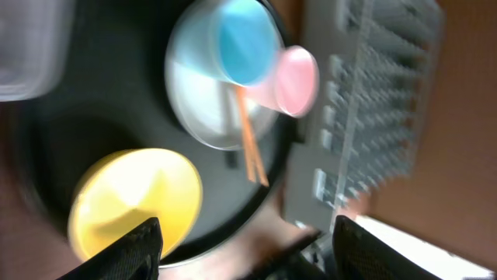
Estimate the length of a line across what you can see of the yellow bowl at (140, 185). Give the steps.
Real size ≈ 12.1 cm
Opposite edges: (72, 206), (201, 201)
Size in pixels = √((201 − 72)² + (206 − 201)²) = 129 px
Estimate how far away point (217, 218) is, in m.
0.376
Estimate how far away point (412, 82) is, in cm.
68.0
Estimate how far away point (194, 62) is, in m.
0.247
